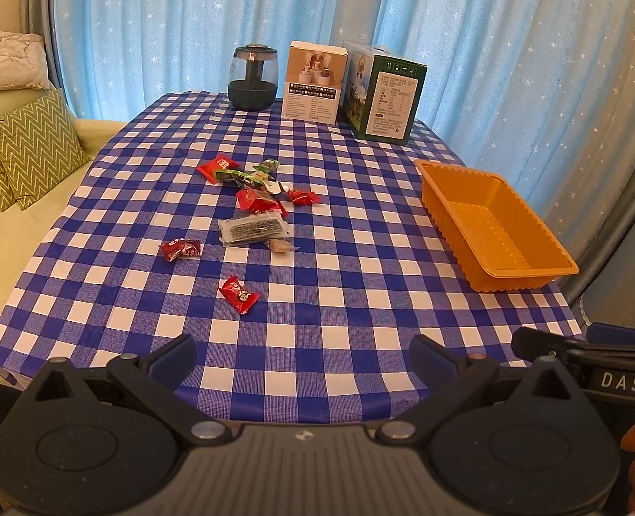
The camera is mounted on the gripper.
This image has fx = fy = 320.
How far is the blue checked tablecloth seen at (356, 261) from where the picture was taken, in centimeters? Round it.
It's about 41cm away.

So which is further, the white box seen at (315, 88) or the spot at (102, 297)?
Farther: the white box seen at (315, 88)

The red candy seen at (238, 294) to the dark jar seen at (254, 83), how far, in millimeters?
They're about 627mm apart.

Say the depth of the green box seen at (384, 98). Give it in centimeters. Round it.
Approximately 64cm.

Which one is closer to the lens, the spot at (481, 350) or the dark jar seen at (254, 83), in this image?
The spot at (481, 350) is the nearer one.

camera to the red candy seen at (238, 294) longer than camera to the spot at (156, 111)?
No.

